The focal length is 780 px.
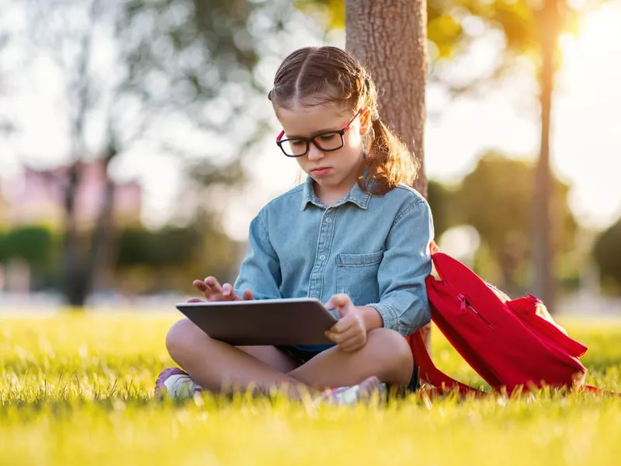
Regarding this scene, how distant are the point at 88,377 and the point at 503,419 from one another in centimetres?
228

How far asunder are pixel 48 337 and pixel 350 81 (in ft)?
14.5

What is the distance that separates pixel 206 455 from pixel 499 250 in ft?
109

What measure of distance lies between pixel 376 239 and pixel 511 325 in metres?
0.62

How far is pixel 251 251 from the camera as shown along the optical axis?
3410mm

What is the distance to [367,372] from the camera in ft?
9.09

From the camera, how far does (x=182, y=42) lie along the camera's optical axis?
603 inches

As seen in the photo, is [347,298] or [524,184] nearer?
[347,298]

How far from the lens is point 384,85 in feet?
14.4

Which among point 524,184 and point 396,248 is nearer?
point 396,248

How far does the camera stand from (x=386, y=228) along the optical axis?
3.11 m

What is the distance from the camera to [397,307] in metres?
2.89

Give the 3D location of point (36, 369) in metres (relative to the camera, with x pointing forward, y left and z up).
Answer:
(4.29, 1.51, -0.75)

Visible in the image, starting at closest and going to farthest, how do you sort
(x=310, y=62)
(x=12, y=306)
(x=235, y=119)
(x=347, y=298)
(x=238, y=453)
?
(x=238, y=453)
(x=347, y=298)
(x=310, y=62)
(x=235, y=119)
(x=12, y=306)

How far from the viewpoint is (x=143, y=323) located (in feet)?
29.0

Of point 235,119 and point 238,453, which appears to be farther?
point 235,119

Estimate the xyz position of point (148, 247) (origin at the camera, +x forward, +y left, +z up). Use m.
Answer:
(38.12, 7.94, -0.70)

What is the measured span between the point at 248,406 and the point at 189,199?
30.1 meters

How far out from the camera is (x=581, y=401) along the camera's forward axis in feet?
8.74

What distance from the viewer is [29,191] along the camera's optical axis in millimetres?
38469

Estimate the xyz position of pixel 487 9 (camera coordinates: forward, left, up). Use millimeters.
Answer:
(9906, -2250, 2843)

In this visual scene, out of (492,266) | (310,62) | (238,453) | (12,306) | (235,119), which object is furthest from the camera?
(492,266)

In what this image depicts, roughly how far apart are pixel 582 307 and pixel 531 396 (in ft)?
113
